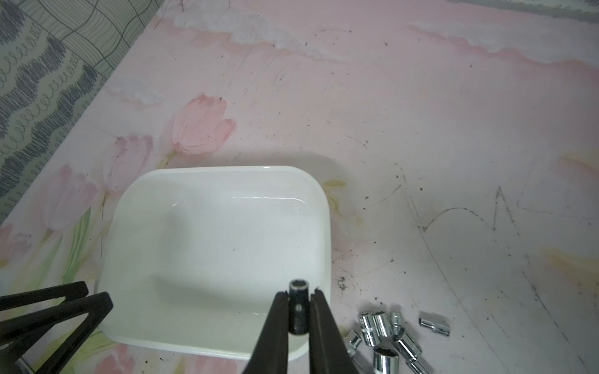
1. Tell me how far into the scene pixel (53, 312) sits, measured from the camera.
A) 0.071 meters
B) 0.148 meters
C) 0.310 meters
B
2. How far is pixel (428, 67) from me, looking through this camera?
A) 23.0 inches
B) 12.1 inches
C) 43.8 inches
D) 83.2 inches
B
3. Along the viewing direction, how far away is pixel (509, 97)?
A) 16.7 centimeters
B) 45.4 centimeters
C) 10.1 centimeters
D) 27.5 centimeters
D
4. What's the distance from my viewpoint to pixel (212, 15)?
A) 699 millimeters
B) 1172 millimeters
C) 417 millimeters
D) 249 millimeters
C
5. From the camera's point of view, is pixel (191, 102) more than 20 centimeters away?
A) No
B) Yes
B
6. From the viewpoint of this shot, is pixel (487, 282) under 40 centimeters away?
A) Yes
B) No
A
